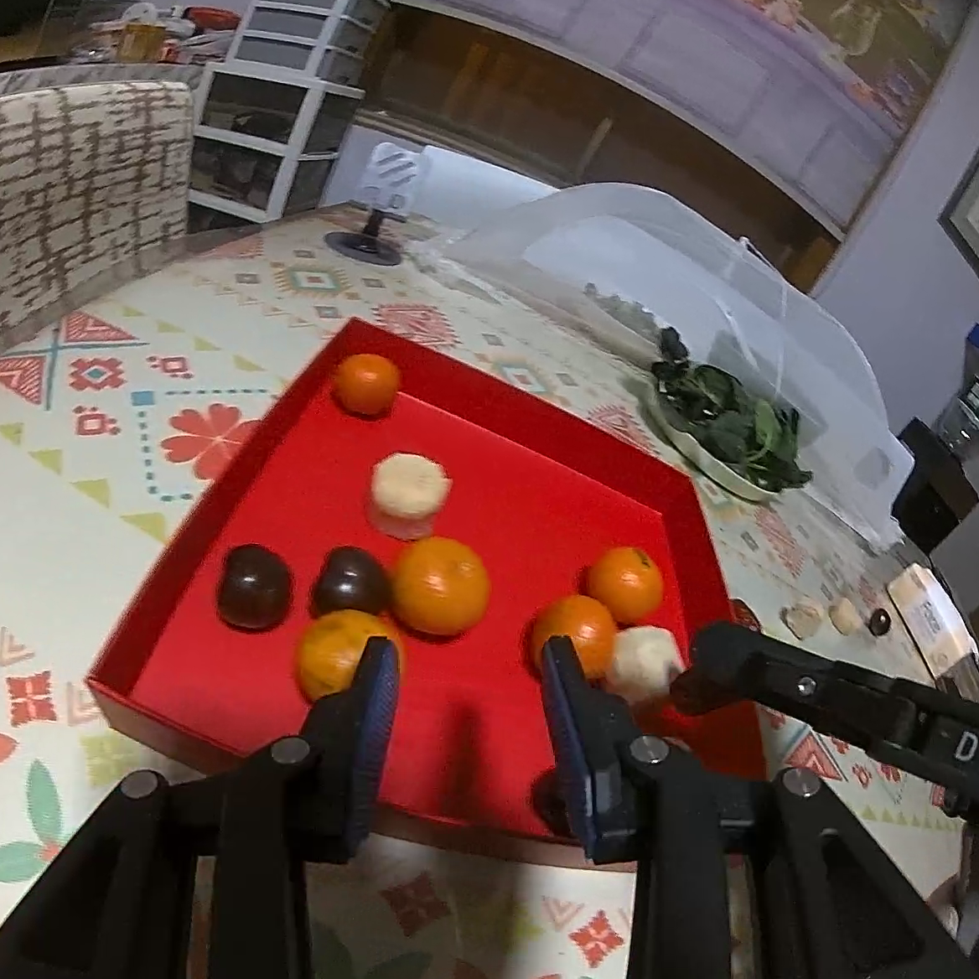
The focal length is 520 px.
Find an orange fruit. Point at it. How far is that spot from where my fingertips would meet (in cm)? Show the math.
Where the fingertips would meet: at (469, 650), depth ≈ 13.1 cm
Orange fruit: at (439, 578), depth ≈ 17.3 cm
Forward = object depth − fingertip depth = 17.3 − 13.1 = 4.2 cm
Right of the fingertips ≈ -1.0 cm
Down from the fingertips ≈ -1.4 cm
Total distance = √(forward² + right² + down²) = √(4.2² + (-1.0)² + (-1.4)²) = 4.5 cm
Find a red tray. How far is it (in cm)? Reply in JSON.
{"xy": [546, 491], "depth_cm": 28.9}
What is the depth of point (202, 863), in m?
0.103
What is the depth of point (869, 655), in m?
0.357
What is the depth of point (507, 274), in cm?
49.2
